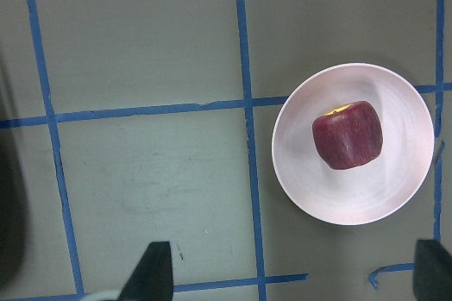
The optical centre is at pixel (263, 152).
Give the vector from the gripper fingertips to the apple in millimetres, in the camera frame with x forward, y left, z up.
[266, -77, 59]
